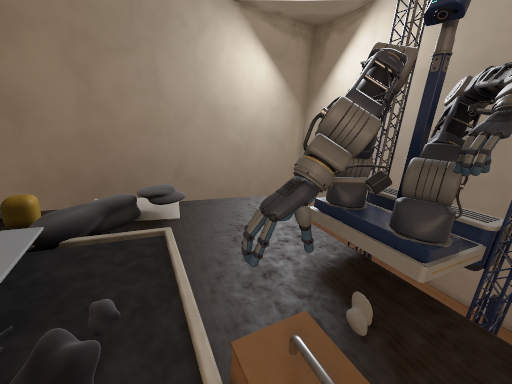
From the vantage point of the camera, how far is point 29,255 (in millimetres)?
723

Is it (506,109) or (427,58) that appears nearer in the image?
(506,109)

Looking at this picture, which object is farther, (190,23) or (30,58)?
(190,23)

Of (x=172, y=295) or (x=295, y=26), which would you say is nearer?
(x=172, y=295)

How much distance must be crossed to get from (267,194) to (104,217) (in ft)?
8.625

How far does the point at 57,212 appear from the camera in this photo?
914mm

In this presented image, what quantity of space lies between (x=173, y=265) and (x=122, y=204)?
517 millimetres

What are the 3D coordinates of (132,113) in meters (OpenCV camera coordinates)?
(-1.285, -0.817, 2.434)

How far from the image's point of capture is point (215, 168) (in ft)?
9.845

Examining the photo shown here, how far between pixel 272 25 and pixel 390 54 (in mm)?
2960

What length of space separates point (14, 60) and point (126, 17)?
0.998m

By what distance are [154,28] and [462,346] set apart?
3.048m

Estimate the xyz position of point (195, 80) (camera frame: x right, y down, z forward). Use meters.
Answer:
(-0.676, -1.245, 2.613)

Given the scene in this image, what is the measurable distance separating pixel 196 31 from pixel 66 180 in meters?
2.037

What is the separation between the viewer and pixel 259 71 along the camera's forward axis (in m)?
2.907

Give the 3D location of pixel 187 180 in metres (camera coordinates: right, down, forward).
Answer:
(-0.844, -0.142, 2.883)

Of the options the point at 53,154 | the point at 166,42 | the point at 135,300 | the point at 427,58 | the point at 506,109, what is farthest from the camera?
the point at 166,42

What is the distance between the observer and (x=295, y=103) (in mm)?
3257

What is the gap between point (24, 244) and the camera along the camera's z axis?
1.921 feet

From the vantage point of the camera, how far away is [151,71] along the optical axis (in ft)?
7.894

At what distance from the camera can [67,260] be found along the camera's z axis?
71.4 centimetres

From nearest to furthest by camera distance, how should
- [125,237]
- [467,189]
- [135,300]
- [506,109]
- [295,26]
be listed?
[506,109] → [135,300] → [125,237] → [467,189] → [295,26]

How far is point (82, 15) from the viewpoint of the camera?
6.773ft
